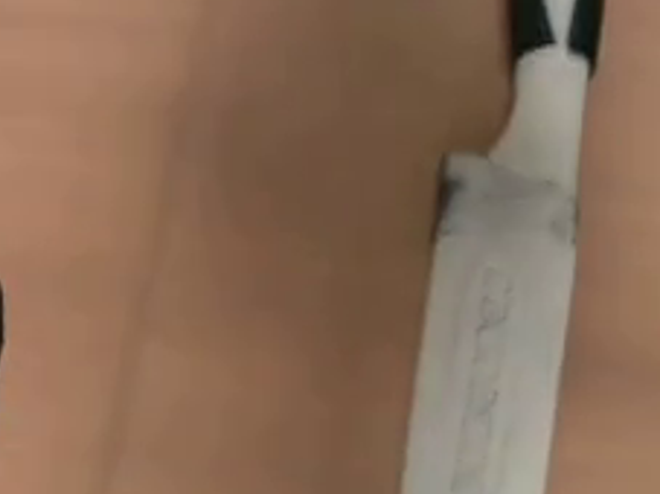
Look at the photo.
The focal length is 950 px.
Figure out the depth difference between the surface at [614, 175] and the closer surface at [460, 469]
[A] 7.1 centimeters [B] 4.9 centimeters [C] 3.4 centimeters [D] 2.3 centimeters
B
